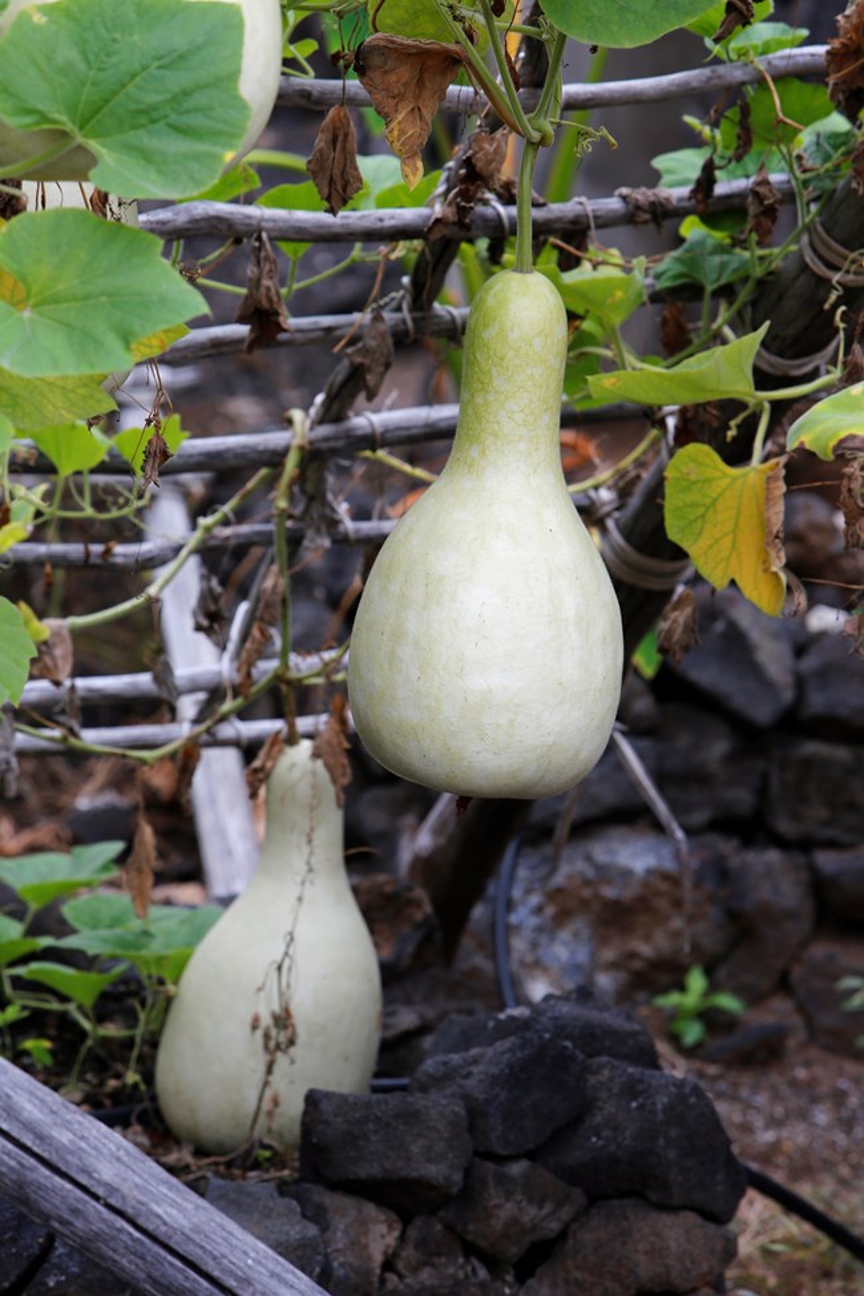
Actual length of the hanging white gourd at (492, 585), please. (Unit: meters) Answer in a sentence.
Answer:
The longest measurement of the hanging white gourd at (492, 585) is around 0.27 metres.
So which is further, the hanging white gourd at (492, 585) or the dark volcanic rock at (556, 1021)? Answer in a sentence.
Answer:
Comparing the dark volcanic rock at (556, 1021) and the hanging white gourd at (492, 585), the more distant object is the dark volcanic rock.
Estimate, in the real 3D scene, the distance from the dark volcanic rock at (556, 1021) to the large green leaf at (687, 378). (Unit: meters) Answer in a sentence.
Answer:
Between the dark volcanic rock at (556, 1021) and the large green leaf at (687, 378), the distance is 0.59 metres.
